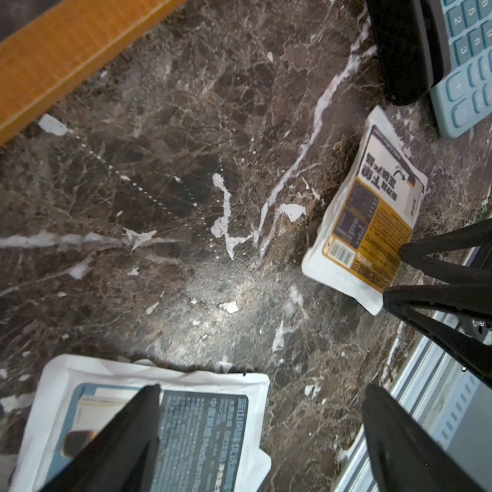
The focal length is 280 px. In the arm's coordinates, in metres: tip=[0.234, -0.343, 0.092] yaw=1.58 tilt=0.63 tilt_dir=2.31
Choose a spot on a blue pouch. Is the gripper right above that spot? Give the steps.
Blue pouch: at (202, 425)
Spot straight below the gripper: (201, 330)
Offset right in the picture ≈ 0.000 m
Offset up in the picture ≈ -0.056 m
Picture right, in the arm's axes = (cos(yaw), sin(yaw)) = (cos(1.58), sin(1.58)) = (-0.009, 1.000)
Picture up, in the arm's axes = (-sin(yaw), cos(yaw)) = (-1.000, -0.009)
Move = offset right × picture right + offset up × picture up = 0.000 × (-0.009, 1.000) + (-0.056) × (-1.000, -0.009) = (0.056, 0.001) m
Target = tip + move = (0.234, -0.343) + (0.056, 0.001) = (0.290, -0.342) m
Distance to move = √(0.056² + 0.001²) = 0.056 m
Lined up (within 0.02 m)? 0.056 ≥ 0.02, so no
